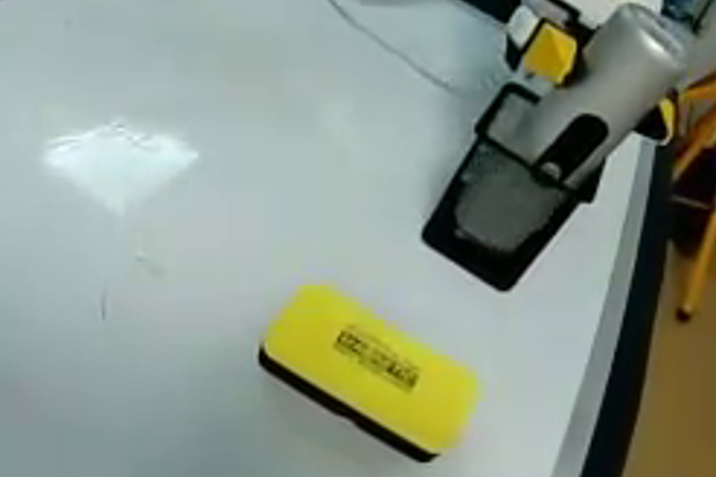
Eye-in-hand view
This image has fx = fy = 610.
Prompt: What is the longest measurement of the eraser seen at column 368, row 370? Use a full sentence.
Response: Based on the photo, the length of the eraser seen at column 368, row 370 is estimated at 10.9 cm.

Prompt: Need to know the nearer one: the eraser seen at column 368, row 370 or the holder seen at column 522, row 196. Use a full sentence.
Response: Of the two, the eraser seen at column 368, row 370 and the holder seen at column 522, row 196, the one nearest the camera is the eraser.

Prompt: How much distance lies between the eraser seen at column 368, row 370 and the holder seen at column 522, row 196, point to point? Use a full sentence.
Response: The distance of the eraser seen at column 368, row 370 from the holder seen at column 522, row 196 is about 14.0 cm.

